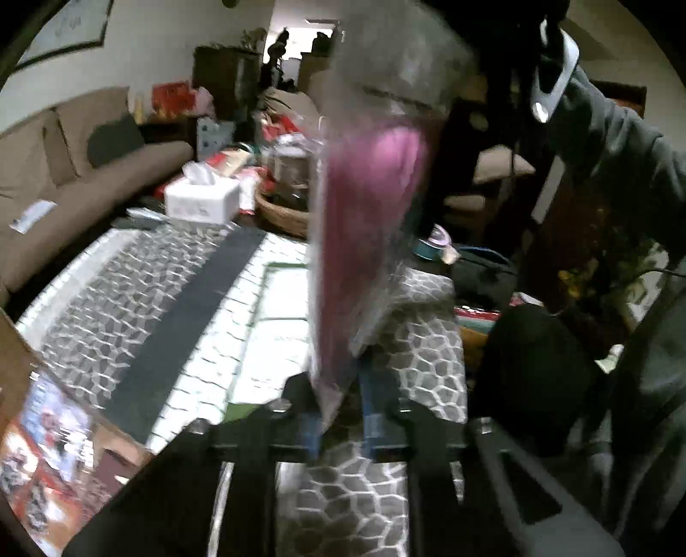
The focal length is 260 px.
how far between the point at (339, 429) and the table at (141, 295)
Answer in meters. Answer in a sentence. -> Taking depth into account, the point at (339, 429) and the table at (141, 295) are 0.358 meters apart.
Can you see the wicker basket? -> yep
Tell me the distance between the point at (436, 444) and the point at (312, 435). Answer in meters. Answer in a sentence. -> The distance separating the point at (436, 444) and the point at (312, 435) is roughly 0.037 meters.
Taking depth into account, what's the distance between the white tissue box at (202, 202) and the point at (178, 331) in meters? Answer in a sentence. -> The distance of the white tissue box at (202, 202) from the point at (178, 331) is about 0.311 meters.
